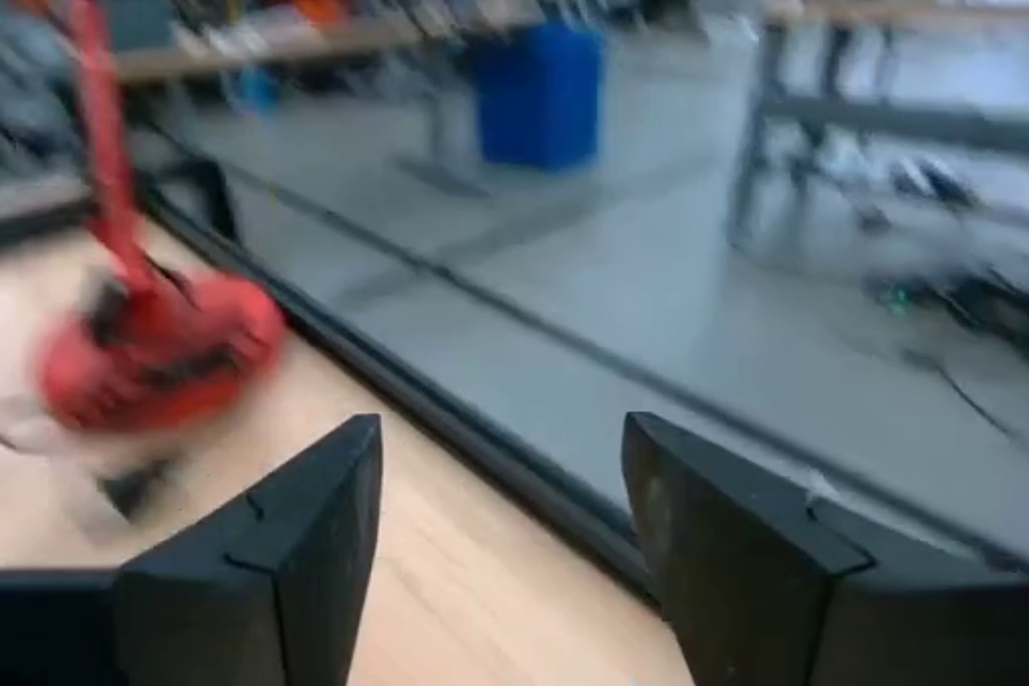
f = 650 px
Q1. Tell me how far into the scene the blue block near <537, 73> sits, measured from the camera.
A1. About 293.2 centimeters

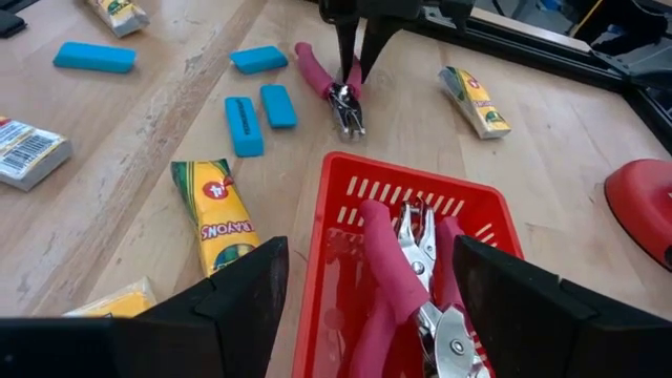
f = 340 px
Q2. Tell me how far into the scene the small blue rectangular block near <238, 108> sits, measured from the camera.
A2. About 27.0 centimeters

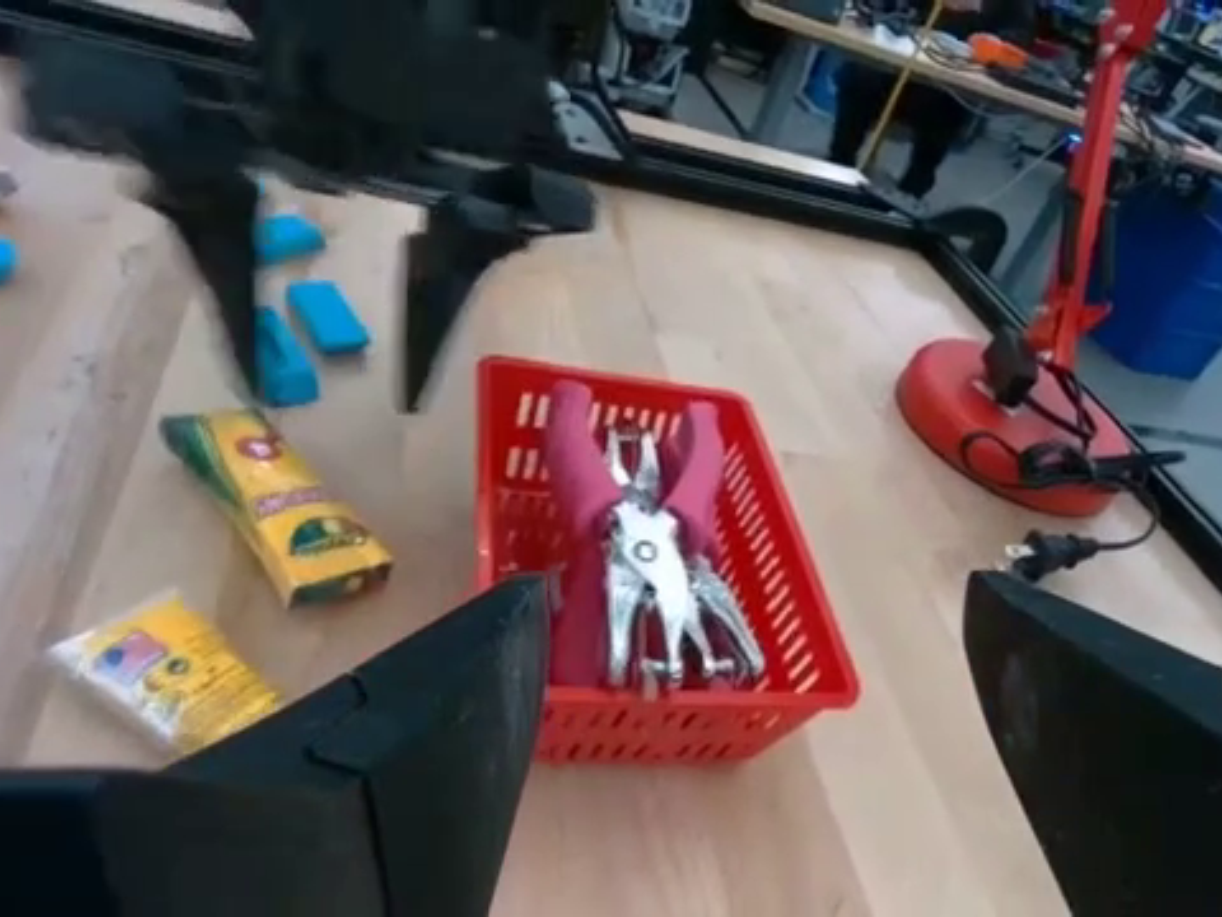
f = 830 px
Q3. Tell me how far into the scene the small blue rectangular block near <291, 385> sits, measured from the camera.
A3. About 34.2 centimeters

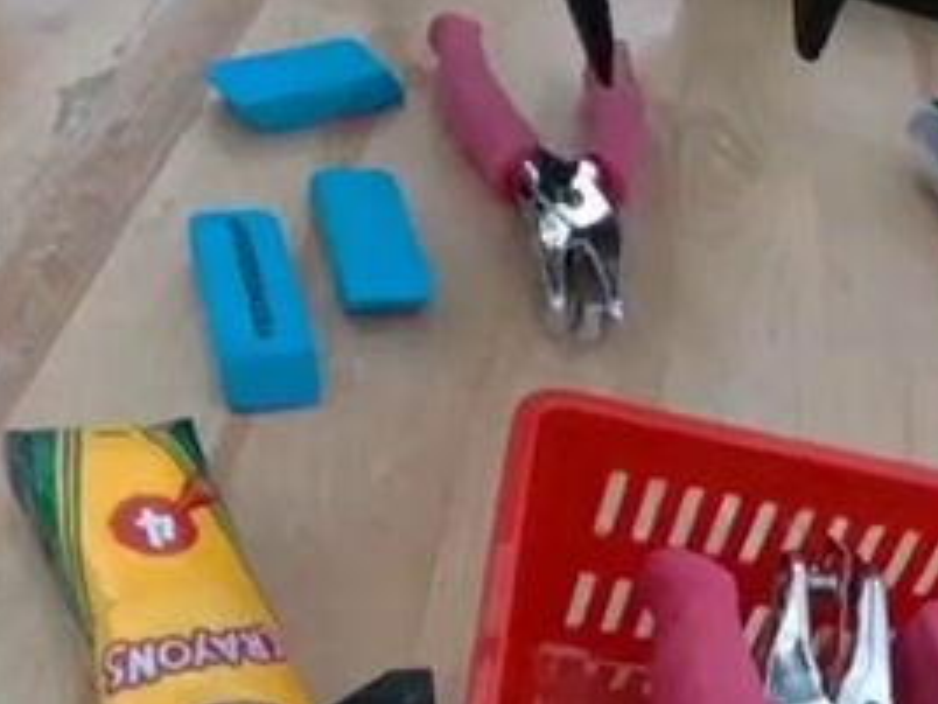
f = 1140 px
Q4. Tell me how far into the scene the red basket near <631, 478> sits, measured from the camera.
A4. About 20.4 centimeters

